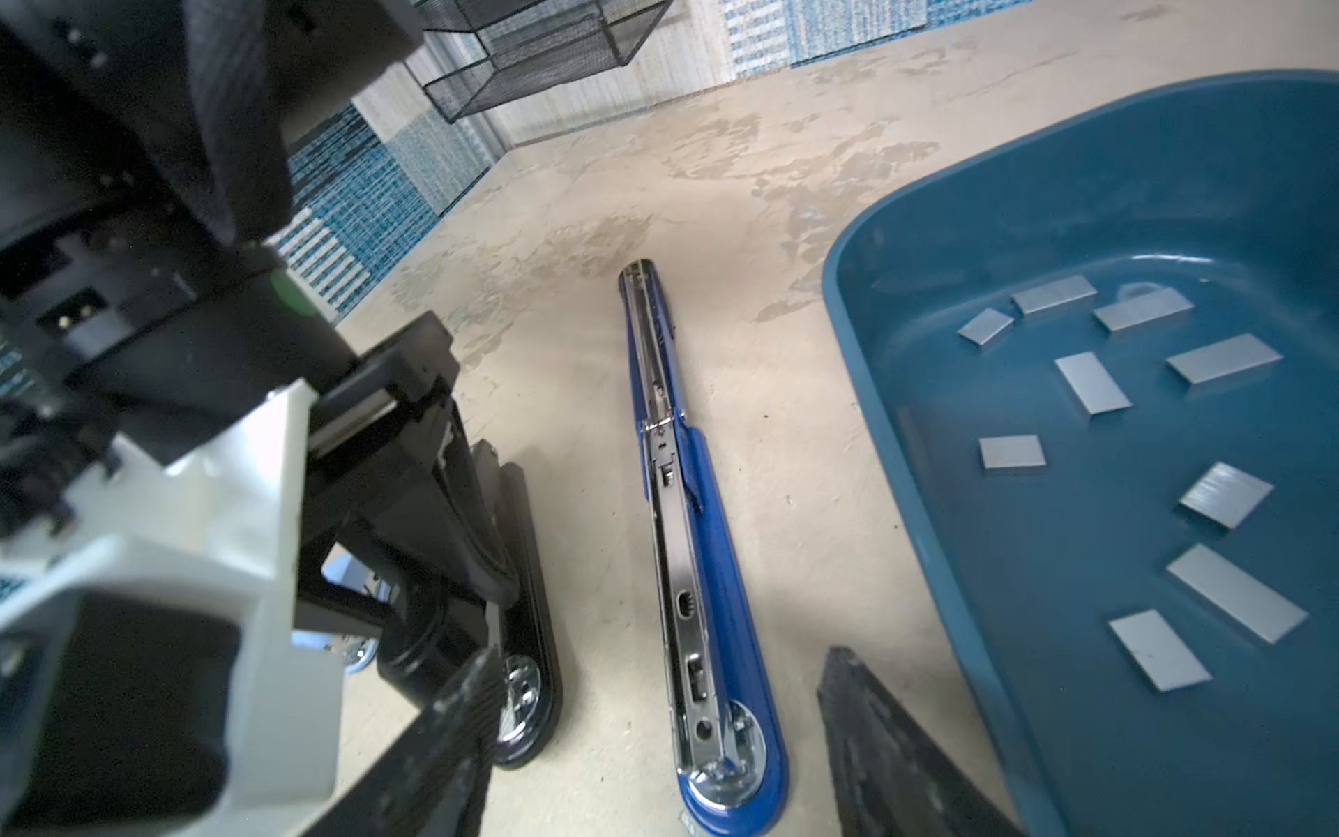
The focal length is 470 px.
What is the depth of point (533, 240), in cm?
49.2
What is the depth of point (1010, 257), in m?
0.209
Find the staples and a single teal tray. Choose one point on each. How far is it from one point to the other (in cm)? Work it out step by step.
Staples: pixel (1091, 382), depth ≈ 17.7 cm
Single teal tray: pixel (1196, 181), depth ≈ 17.6 cm
Difference in the image plane ≈ 8.0 cm
Depth difference = 17.7 - 17.6 = 0.1 cm
Straight-line distance = √(difference in the image plane² + depth difference²) = √(8.0² + 0.1²) = 8.0 cm
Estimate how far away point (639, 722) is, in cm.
18.0
